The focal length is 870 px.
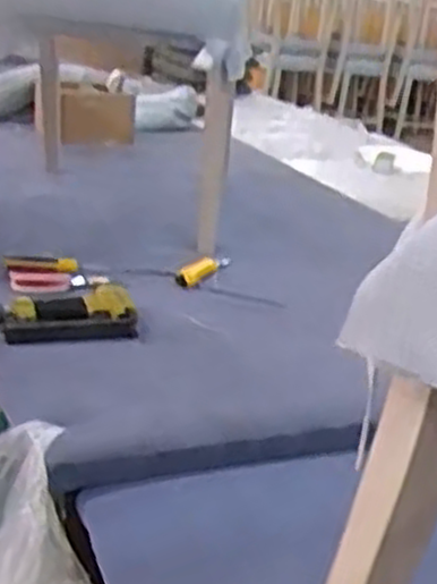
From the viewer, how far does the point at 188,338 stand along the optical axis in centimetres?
132.4

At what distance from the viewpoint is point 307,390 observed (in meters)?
1.34

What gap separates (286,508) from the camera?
36.60 inches

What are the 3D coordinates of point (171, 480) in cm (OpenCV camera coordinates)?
(-5.5, 21.9, 100.0)

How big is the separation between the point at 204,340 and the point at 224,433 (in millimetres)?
302

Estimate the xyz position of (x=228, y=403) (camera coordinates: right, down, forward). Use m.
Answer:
(0.014, 0.164, 1.277)

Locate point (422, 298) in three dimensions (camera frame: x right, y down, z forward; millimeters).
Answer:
(100, 4, 428)

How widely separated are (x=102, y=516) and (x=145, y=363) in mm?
381

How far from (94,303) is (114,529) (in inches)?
19.21

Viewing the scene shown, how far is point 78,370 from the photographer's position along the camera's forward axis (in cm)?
127.8

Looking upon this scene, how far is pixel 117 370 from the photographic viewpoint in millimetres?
1296

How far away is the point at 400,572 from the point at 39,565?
0.51 m

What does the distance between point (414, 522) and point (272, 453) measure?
54.1cm

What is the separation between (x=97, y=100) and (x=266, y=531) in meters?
2.16

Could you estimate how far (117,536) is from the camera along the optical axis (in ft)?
3.03

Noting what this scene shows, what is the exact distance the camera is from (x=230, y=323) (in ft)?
4.53

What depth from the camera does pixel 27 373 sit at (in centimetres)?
128.0

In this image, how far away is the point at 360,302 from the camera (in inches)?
17.91
